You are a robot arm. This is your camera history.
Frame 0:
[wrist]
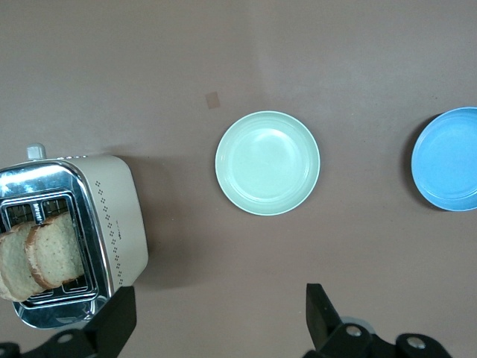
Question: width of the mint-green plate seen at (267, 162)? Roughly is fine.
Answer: Approx. 200 millimeters

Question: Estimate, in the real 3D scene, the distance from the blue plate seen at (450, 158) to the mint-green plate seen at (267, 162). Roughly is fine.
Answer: Approx. 358 millimeters

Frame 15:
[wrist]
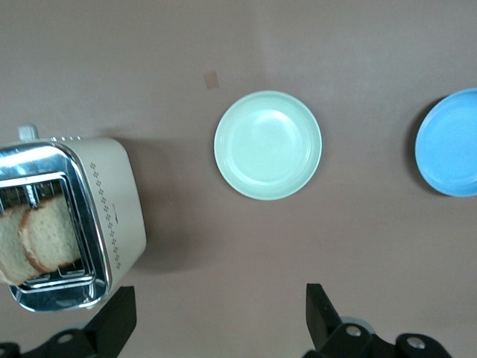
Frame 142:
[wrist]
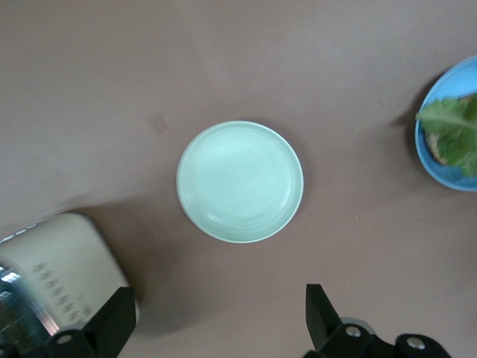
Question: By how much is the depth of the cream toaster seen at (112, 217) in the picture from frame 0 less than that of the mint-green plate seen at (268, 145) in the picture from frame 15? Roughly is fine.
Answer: 97 millimeters

